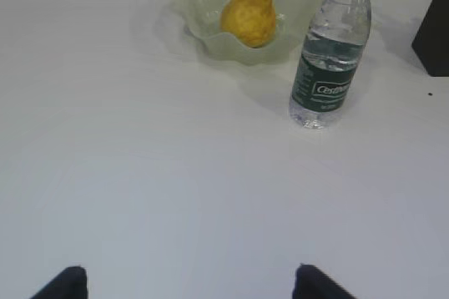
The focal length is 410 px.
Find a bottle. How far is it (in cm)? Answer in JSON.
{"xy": [340, 27], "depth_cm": 35.7}
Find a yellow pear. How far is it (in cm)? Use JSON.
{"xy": [249, 20], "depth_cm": 48.1}
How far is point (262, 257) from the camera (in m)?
0.34
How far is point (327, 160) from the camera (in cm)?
41.1
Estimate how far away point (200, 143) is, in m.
0.42
